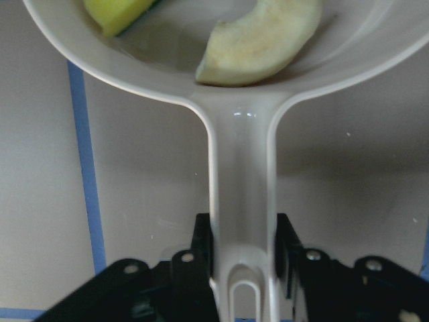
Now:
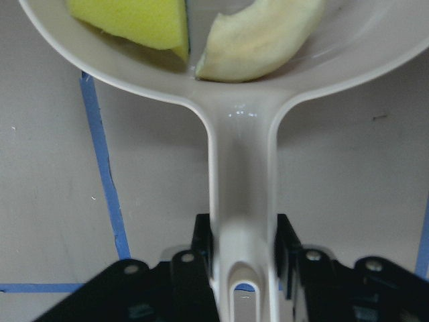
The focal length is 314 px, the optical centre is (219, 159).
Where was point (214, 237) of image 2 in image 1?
moved
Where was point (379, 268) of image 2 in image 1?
on the gripper
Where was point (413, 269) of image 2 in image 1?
out of view
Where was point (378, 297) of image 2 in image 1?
on the gripper
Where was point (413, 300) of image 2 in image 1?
on the gripper
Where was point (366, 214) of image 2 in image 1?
out of view
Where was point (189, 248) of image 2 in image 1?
on the gripper
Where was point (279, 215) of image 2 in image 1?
on the gripper
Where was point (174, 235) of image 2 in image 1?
out of view
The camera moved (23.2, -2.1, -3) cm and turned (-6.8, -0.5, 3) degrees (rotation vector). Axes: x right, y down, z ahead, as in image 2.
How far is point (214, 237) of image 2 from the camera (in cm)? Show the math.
Same point in image 1: it moved, so can't triangulate
Depth ≈ 13.9 cm
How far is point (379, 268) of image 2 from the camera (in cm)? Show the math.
Same point in image 1: it moves with the camera, so can't triangulate
Depth ≈ 10.2 cm
